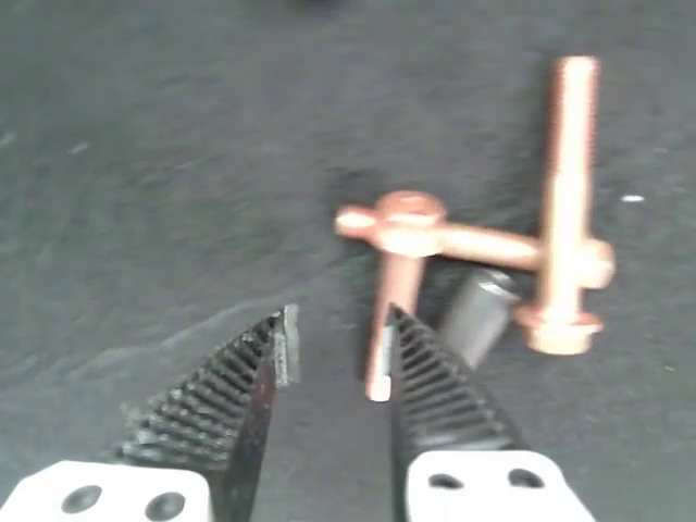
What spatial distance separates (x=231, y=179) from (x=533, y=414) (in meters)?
0.13

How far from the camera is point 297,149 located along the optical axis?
0.471 feet

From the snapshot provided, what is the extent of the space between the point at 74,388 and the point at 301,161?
0.377ft

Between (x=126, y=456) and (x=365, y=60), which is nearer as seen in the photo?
(x=126, y=456)

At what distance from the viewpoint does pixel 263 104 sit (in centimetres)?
14.0

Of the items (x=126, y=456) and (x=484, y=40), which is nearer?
(x=126, y=456)

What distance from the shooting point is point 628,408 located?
167 millimetres

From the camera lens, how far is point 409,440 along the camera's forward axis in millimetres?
88

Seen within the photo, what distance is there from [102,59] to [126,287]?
0.07 metres

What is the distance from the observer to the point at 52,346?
0.17m

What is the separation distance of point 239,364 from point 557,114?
4.09 inches

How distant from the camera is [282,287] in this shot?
158 mm

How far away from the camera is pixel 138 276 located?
159 mm

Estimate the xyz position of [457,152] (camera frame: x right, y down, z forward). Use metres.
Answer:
(0.031, -0.030, 0.142)

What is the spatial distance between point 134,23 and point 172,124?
2.8 centimetres

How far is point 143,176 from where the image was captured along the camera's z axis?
148mm

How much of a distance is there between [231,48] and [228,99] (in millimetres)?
13

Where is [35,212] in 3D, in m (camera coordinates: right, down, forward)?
(-0.098, -0.014, 0.154)

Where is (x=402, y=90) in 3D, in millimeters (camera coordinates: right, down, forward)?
(15, -47, 137)

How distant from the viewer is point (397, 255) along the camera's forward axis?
0.14 meters

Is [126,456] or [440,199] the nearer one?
[126,456]
